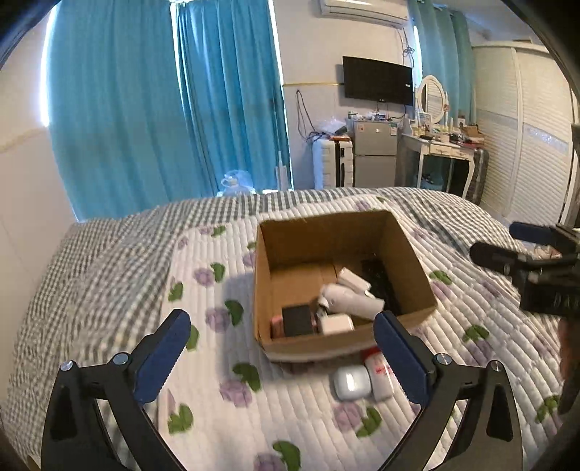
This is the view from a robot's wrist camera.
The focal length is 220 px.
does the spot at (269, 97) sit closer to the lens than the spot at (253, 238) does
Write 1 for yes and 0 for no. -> 0
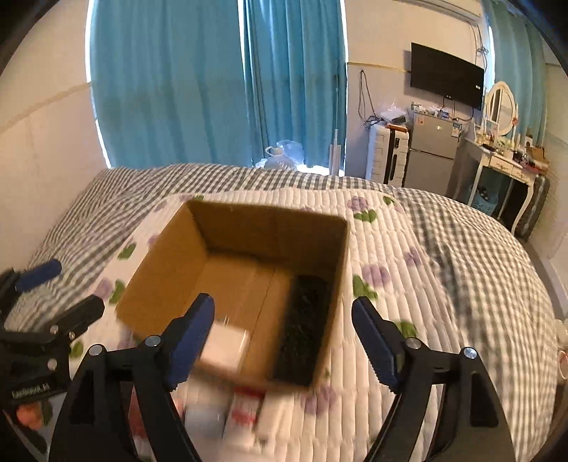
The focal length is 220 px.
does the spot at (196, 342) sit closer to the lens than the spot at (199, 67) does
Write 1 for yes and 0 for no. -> 1
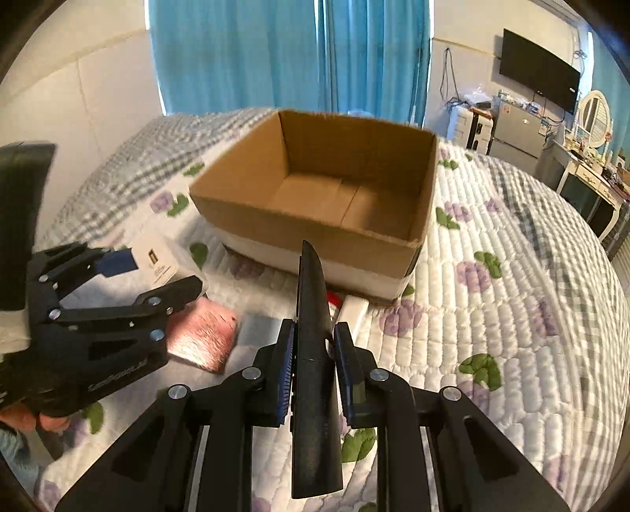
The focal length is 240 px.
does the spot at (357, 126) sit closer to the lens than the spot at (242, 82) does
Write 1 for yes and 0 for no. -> 1
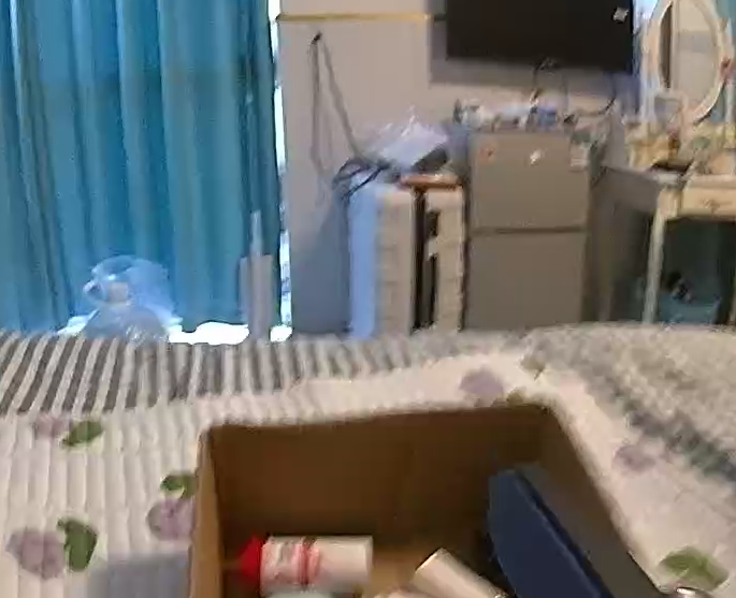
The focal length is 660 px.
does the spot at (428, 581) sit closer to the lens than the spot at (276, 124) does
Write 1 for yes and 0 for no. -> 1
